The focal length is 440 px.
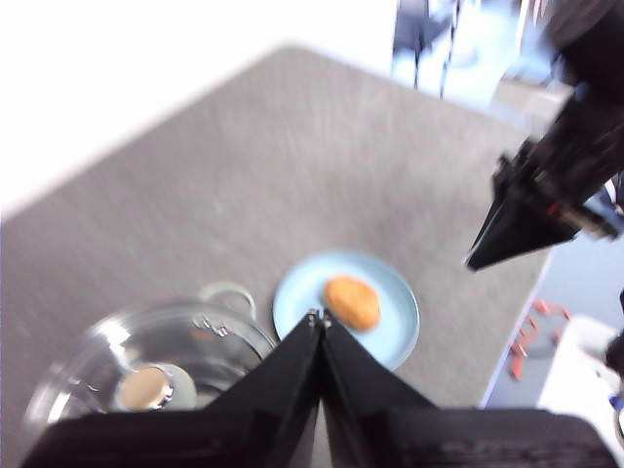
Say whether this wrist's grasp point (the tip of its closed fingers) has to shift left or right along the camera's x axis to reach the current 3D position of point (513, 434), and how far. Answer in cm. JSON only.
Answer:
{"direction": "right", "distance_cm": 2.3}

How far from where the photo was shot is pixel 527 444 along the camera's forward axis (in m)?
0.052

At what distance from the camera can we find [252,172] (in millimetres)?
839

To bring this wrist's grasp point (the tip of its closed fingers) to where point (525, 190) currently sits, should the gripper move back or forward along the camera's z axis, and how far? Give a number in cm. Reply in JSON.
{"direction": "forward", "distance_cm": 21.5}

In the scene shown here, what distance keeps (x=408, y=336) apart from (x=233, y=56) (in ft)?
2.621

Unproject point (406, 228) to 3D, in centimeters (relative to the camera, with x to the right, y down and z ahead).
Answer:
(14.6, -1.0, 74.5)

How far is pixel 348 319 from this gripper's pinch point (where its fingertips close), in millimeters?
469

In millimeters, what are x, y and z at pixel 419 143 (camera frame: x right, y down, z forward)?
(202, -183, 893)

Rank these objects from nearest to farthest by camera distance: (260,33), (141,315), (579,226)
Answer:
(579,226) → (141,315) → (260,33)

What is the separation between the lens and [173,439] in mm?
53

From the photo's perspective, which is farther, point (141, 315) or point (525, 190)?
point (141, 315)

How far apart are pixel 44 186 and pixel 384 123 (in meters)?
0.667

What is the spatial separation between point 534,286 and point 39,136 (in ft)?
2.772

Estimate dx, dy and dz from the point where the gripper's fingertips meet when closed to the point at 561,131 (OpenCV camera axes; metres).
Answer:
(0.173, -0.101, 0.185)

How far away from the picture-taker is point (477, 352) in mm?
595

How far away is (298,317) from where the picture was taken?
2.063 feet

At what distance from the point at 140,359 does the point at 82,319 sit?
0.206 metres

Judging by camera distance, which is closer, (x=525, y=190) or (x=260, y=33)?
(x=525, y=190)

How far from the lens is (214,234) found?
2.415ft

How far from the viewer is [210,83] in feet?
3.400

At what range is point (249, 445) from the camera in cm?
5.2

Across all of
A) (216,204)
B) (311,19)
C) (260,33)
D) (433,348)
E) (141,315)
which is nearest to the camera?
(141,315)

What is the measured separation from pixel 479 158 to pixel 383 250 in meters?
0.307

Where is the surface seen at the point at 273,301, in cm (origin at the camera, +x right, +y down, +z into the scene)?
(-6.7, 9.9, 65.1)

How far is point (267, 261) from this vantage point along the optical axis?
69.8 centimetres

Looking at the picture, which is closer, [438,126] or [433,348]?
[433,348]

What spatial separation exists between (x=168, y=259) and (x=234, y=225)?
0.120 meters
